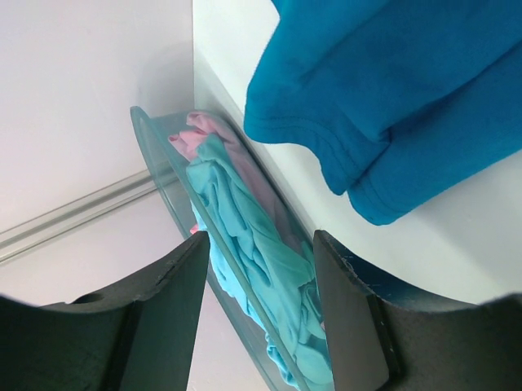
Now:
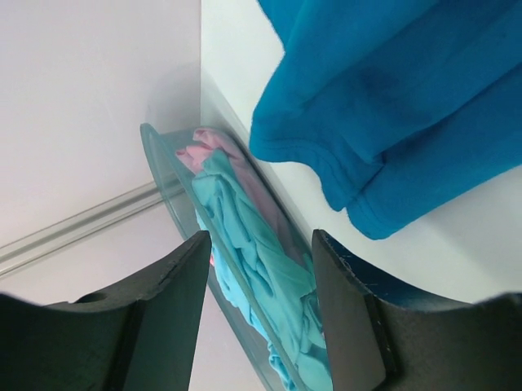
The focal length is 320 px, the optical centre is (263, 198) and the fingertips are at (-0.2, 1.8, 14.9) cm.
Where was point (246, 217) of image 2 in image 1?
[242, 204]
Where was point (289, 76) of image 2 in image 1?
[285, 43]
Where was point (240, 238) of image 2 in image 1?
[235, 226]
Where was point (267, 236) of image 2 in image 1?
[263, 224]
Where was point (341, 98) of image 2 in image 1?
[342, 70]
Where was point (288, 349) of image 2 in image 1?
[286, 340]
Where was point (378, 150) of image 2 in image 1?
[385, 125]
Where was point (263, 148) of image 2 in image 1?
[257, 128]
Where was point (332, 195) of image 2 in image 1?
[333, 178]
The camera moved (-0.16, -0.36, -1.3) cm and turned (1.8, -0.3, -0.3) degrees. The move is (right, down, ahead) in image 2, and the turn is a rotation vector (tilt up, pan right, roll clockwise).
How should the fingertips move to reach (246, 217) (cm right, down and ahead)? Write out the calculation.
Same point in image 1: (242, 204)
Lens distortion: small
Without the rotation = (242, 204) rotated by (-1.8, 0.3, 0.3) degrees = (244, 214)
Shift in y = 214 − 217 = -3 px, too small to triangulate
Estimated depth ≈ 28.8 cm
Right of the camera = (x − centre x) × depth / focal length = (246 − 263) × 28.8 / 320 = -1.5 cm
Down from the camera = (y − centre y) × depth / focal length = (217 − 198) × 28.8 / 320 = 1.7 cm
Offset = (right, down, depth) − fingertips = (-1.5, 1.7, 28.8) − (-0.2, 1.8, 14.9) = (-1.3, -0.1, 13.9) cm
Is that point where the fingertips would close? no
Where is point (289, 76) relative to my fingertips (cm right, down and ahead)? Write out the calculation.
Same point in image 1: (285, 43)
Lens distortion: small
Without the rotation = (285, 43) rotated by (-1.8, 0.3, 0.3) degrees = (287, 55)
Shift in y = 55 − 76 = -21 px
Pixels from centre = 55 − 198 = -143 px
Depth = (focal length × move down − pixels from centre × move ahead) / shift = (320 × (-0.36) − (-143) × (-1.3)) / (-21) = (-115.2 − 185.9) / (-21) = -301.1 / (-21) = 14.3 cm
Right of the camera = (x − centre x) × depth / focal length = (289 − 263) × 14.3 / 320 = 1.2 cm
Down from the camera = (y − centre y) × depth / focal length = (76 − 198) × 14.3 / 320 = -5.5 cm
Offset = (right, down, depth) − fingertips = (1.2, -5.5, 14.3) − (-0.2, 1.8, 14.9) = (1.4, -7.3, -0.6) cm
Is that point where the fingertips would close? no
